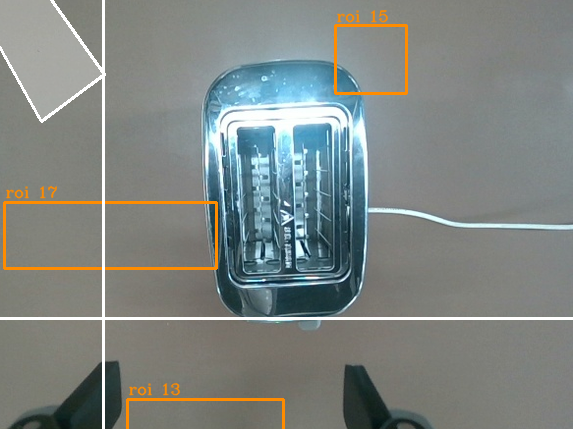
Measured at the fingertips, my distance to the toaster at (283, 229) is 9 in.
